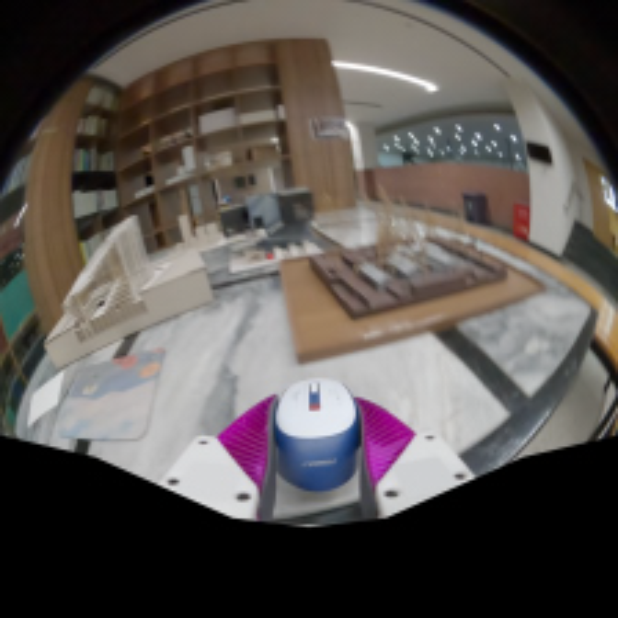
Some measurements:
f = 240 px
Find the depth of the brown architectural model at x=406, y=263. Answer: around 0.45 m
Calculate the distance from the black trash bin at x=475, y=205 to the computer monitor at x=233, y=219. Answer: around 4.32 m
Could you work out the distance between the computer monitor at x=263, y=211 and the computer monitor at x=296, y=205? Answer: around 0.11 m
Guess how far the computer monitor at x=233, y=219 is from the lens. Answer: around 0.73 m
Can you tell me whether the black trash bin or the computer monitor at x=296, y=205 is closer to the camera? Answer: the computer monitor
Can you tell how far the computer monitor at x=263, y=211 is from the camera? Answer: around 0.69 m
